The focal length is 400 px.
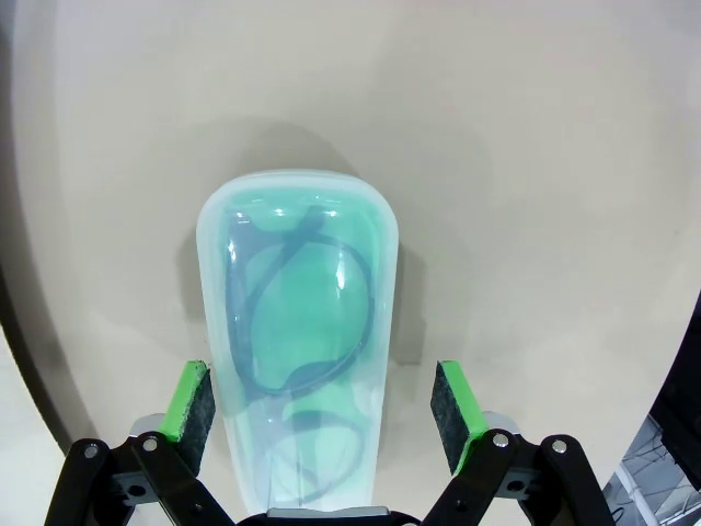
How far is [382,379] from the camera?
15.0 cm

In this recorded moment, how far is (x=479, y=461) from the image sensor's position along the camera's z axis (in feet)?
0.280

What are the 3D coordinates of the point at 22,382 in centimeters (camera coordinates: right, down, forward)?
(-14.5, 5.0, 12.7)

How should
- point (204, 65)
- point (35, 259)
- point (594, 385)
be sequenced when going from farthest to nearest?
point (594, 385) > point (35, 259) > point (204, 65)

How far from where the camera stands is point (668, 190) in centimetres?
13.7

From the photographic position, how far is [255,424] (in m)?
0.142

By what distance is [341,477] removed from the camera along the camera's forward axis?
6.37 inches

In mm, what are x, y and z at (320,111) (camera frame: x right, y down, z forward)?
(-10, -52, 122)

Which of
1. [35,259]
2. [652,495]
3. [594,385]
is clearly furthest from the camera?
[652,495]

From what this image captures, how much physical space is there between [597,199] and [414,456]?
147mm

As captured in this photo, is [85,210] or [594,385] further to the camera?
[594,385]

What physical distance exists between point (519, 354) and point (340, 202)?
0.104m

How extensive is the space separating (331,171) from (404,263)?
42mm

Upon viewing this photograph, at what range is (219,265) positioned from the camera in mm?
128

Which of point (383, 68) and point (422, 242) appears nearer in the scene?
point (383, 68)

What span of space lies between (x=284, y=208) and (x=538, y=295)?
0.107m

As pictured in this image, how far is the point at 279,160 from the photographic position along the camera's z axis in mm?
127

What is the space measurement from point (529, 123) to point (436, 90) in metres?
0.037

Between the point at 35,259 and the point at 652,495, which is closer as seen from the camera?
the point at 35,259

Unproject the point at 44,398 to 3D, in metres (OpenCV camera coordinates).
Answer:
(-0.167, 0.070, 0.162)

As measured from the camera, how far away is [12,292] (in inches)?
5.44

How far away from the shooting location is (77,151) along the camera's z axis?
0.119 m

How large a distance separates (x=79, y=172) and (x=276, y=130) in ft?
0.259
